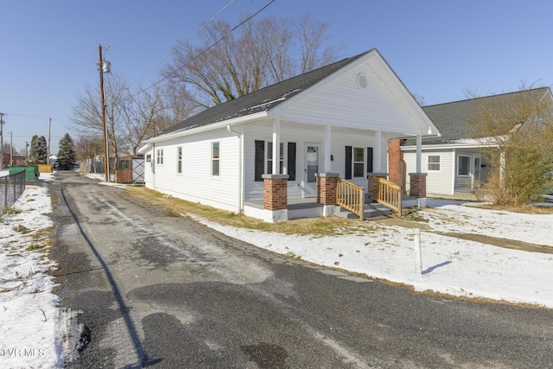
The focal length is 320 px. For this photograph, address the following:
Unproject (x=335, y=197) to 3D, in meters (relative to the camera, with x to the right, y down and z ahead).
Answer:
(1.89, 0.41, 10.22)

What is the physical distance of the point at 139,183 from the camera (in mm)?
26188

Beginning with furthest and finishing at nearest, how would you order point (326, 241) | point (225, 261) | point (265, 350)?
point (326, 241) → point (225, 261) → point (265, 350)

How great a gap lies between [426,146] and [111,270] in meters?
18.0

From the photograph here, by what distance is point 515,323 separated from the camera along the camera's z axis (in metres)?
3.54

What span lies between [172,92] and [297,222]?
1143 inches

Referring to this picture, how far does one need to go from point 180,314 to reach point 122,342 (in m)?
0.70

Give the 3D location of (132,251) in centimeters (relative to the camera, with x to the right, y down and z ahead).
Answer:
(-282, 130, 628)

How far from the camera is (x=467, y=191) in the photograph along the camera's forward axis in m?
18.2

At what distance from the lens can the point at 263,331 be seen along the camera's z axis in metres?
3.29

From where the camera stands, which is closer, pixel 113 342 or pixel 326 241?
pixel 113 342

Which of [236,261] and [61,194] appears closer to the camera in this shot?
[236,261]

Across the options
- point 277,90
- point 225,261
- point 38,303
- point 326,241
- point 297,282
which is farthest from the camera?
point 277,90

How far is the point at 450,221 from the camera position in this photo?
9.94m

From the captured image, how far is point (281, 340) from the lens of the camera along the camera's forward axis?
311 cm

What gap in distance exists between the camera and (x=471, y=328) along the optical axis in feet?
11.2

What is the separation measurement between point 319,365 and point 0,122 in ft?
233

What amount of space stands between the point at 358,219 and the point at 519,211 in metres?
7.34

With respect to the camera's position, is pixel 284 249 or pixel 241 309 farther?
pixel 284 249

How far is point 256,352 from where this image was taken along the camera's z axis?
9.57 ft

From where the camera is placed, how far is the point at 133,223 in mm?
9086

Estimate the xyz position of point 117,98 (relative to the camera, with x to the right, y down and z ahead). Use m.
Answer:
(-16.32, -8.81, 32.97)

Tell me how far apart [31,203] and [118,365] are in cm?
1274
